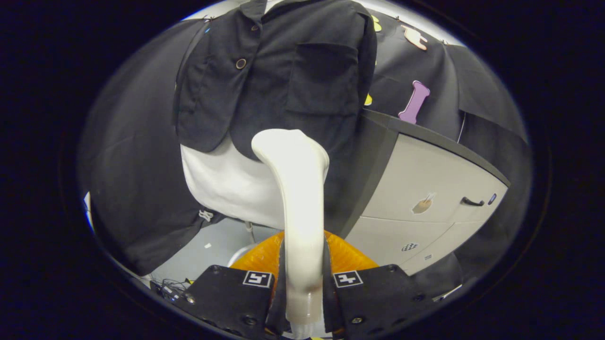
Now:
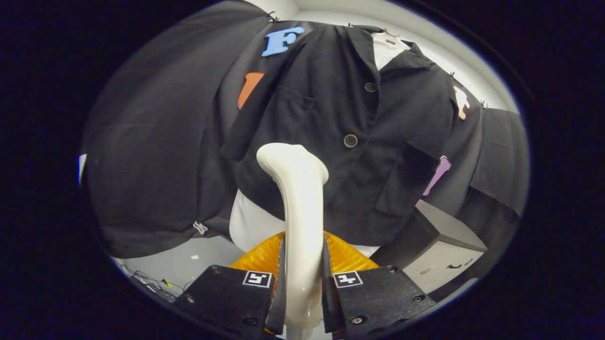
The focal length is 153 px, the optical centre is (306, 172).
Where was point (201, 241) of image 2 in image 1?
[210, 228]
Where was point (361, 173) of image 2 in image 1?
[256, 84]
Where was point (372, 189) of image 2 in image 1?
[273, 96]
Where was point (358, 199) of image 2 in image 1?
[262, 111]
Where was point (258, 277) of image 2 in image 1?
on the gripper
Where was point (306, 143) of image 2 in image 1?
[208, 84]
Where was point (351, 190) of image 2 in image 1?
[252, 103]
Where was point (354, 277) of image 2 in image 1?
on the gripper
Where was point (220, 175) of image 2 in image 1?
hidden
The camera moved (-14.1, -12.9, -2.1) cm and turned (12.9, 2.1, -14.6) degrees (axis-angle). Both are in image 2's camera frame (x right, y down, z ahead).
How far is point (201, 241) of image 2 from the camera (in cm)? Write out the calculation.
Match in image 1: (210, 228)
Lens distortion: too large to triangulate
Estimated depth ≈ 95.4 cm
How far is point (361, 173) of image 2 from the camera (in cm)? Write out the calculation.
Match in image 1: (256, 84)
Lens distortion: too large to triangulate
Estimated depth ≈ 24.2 cm
